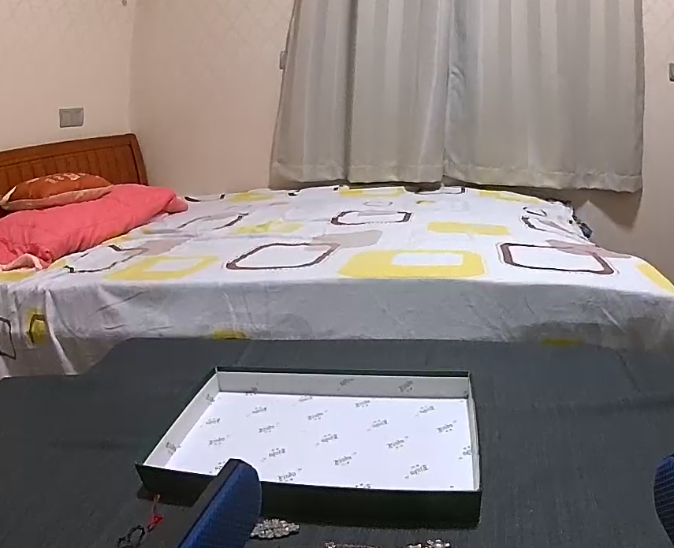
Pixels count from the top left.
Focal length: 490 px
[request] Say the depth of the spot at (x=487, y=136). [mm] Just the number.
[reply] 1937
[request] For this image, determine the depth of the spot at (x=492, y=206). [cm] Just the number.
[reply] 162.3
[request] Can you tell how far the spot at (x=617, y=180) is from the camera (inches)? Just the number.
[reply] 73.0
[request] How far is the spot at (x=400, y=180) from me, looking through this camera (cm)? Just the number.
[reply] 209.0
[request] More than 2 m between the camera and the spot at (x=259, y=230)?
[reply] nope
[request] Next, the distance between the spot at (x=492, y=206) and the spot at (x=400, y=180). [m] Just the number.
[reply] 0.562
